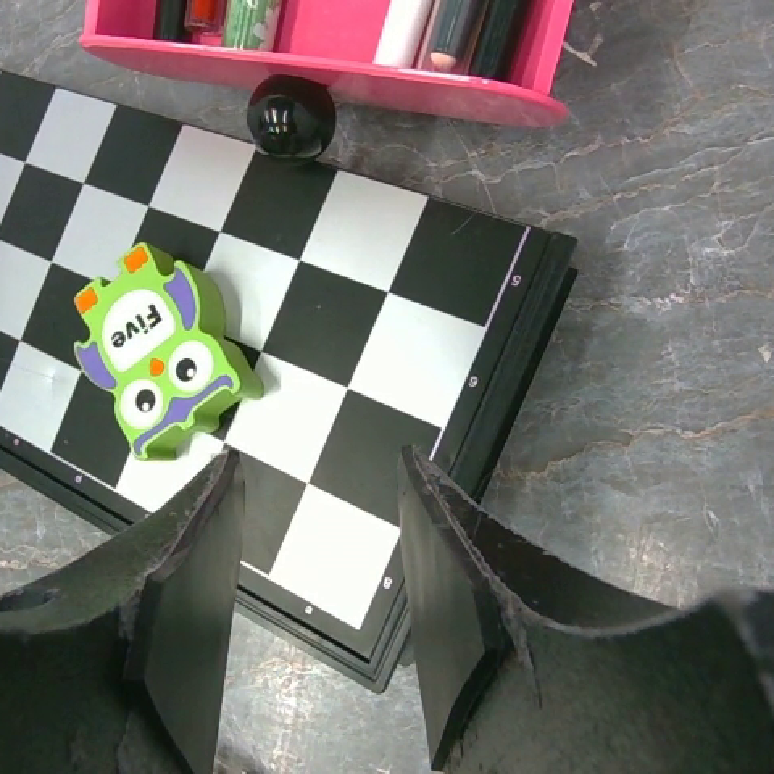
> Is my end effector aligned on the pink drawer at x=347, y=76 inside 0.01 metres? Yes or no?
No
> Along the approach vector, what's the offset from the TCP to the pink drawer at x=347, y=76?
Around 12.6 centimetres forward.
